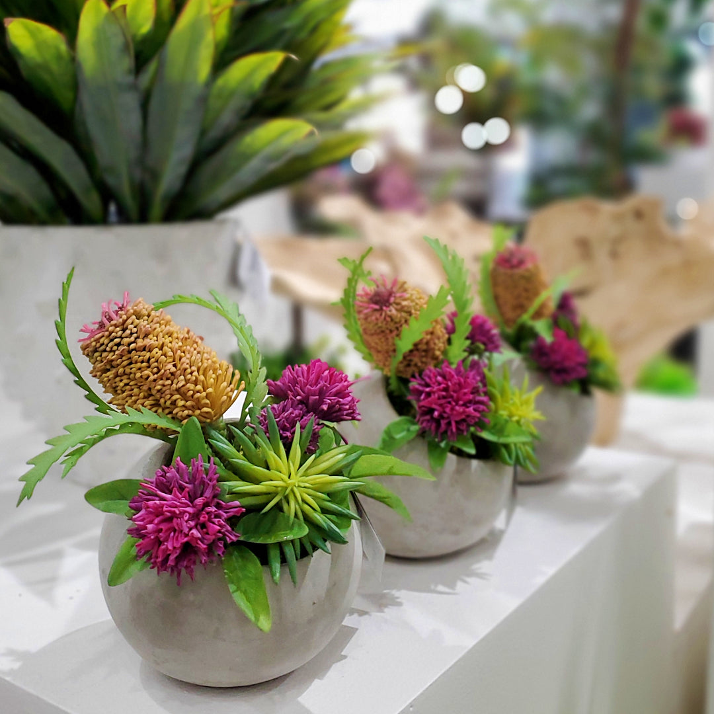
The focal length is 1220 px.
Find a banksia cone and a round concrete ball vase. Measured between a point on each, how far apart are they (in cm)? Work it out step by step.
Banksia cone: at (157, 363), depth ≈ 73.4 cm
Round concrete ball vase: at (215, 618), depth ≈ 71.2 cm
Difference across the image ≈ 15.4 cm
Depth difference = 73.4 - 71.2 = 2.2 cm
Straight-line distance = √(difference across the image² + depth difference²) = √(15.4² + 2.2²) = 15.6 cm
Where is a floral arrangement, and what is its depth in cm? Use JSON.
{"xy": [216, 454], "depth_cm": 75.2}
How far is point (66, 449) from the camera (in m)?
0.722
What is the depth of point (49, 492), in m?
1.104
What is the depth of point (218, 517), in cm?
69.6
